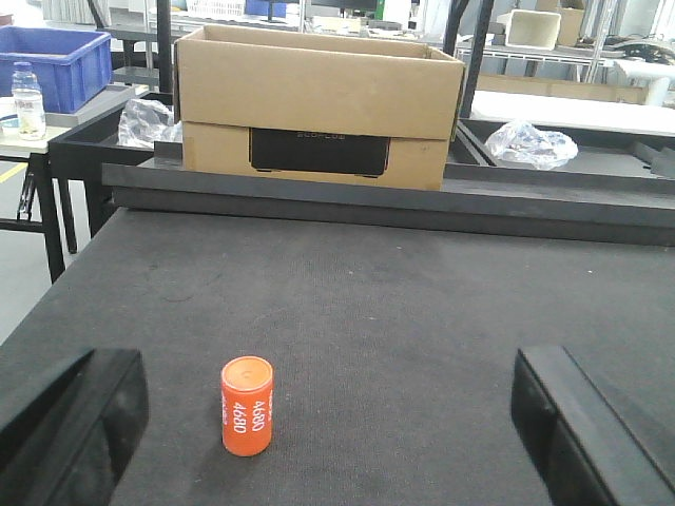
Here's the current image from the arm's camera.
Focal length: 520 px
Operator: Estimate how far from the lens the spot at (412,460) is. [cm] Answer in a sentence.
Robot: The distance from the camera to the spot at (412,460) is 49.6cm.
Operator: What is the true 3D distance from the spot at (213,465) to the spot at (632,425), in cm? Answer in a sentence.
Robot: The actual distance between the spot at (213,465) and the spot at (632,425) is close to 45.3cm.
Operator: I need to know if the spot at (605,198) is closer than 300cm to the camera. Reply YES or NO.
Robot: YES
